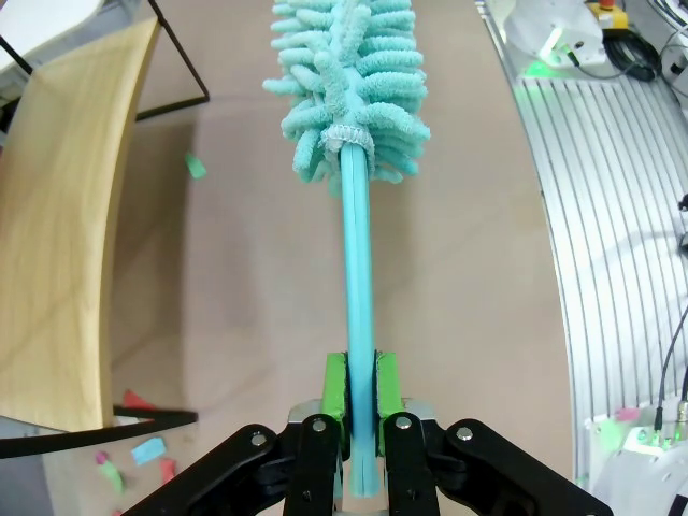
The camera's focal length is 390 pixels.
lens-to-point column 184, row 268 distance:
42 cm
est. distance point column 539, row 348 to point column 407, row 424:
32 cm
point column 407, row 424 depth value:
10 cm
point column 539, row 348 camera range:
37 cm
